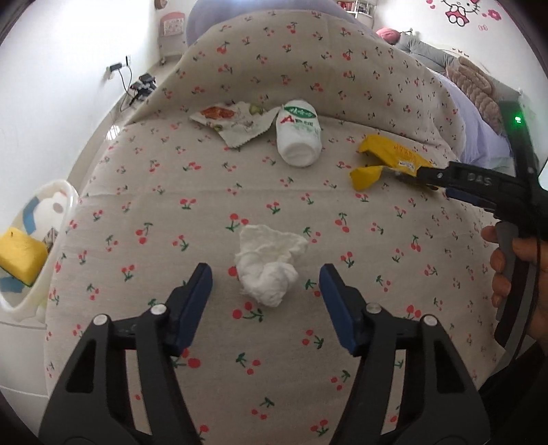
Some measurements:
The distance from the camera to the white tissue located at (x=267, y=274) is 11.0 centimeters.
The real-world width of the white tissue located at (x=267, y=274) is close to 3.7 centimeters.
